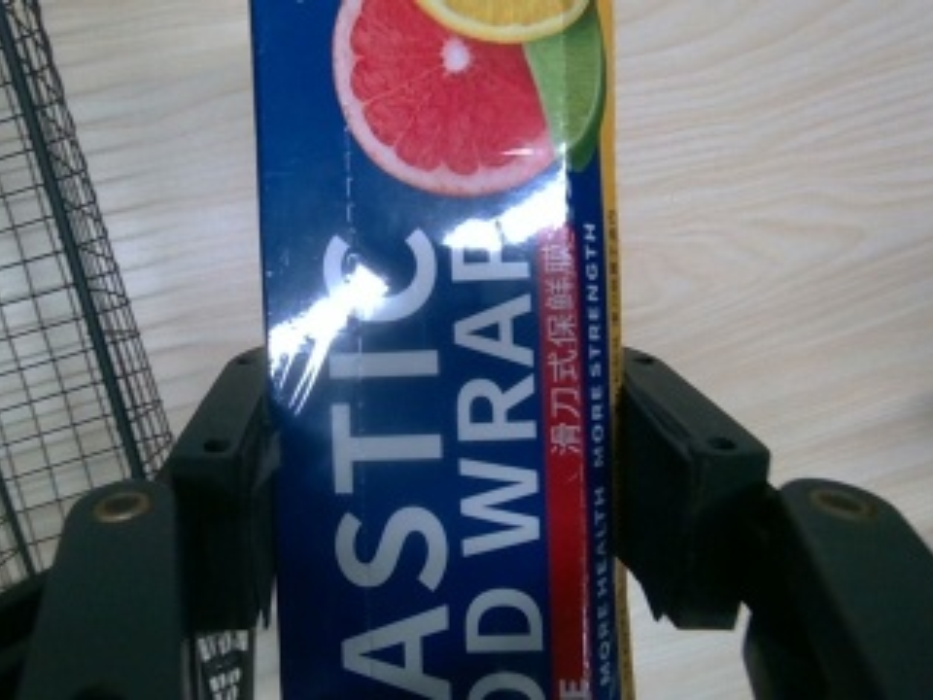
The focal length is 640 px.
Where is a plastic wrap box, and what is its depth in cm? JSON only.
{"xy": [435, 383], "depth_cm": 8.4}
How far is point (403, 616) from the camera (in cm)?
8.3
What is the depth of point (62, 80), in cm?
26.7
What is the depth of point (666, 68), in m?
0.312
